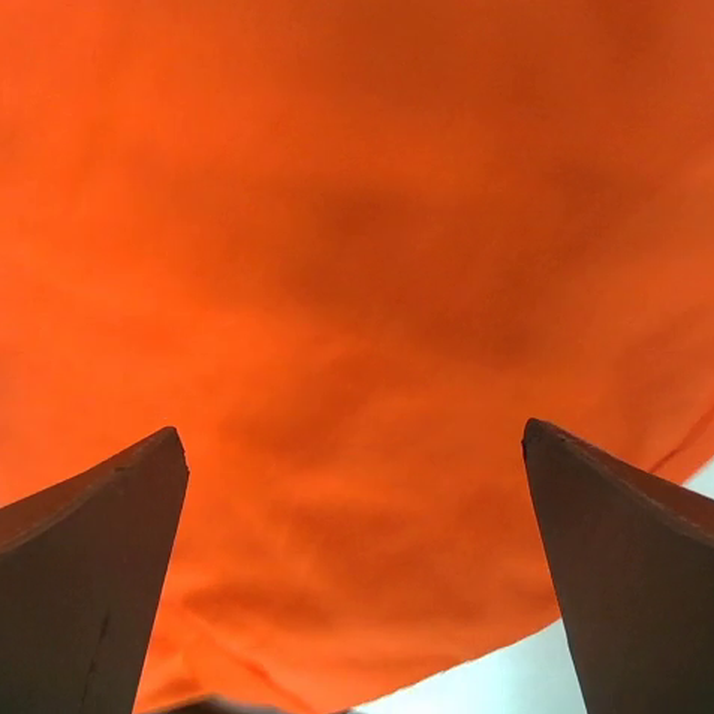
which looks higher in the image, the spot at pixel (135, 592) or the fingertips the fingertips
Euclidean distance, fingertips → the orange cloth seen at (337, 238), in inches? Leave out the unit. 3.1
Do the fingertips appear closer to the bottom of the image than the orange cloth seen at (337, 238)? yes
